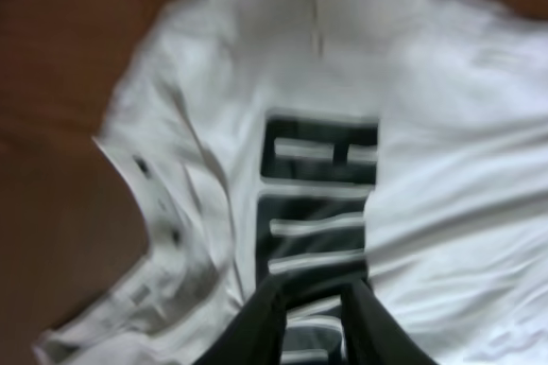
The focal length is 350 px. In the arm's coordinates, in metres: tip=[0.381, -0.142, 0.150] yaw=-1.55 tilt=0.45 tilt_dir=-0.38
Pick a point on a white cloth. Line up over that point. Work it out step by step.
White cloth: pixel (507, 211)
Where the gripper would land: (271, 210)
Offset right in the image ≈ 0.191 m
Offset up in the image ≈ -0.003 m
Image right, in the arm's axes = (cos(yaw), sin(yaw)) = (cos(-1.55), sin(-1.55)) = (0.021, -1.000)
Image up, in the arm's axes = (-sin(yaw), cos(yaw)) = (1.000, 0.021)
Move = offset right × image right + offset up × image up = 0.191 × (0.021, -1.000) + (-0.003) × (1.000, 0.021) = (0.001, -0.191) m
New position = tip + move = (0.381, -0.142) + (0.001, -0.191) = (0.382, -0.333) m
Length of the move = √(0.001² + (-0.191)²) = 0.191 m
Already lined up (within 0.02 m)? 0.191 ≥ 0.02, so no
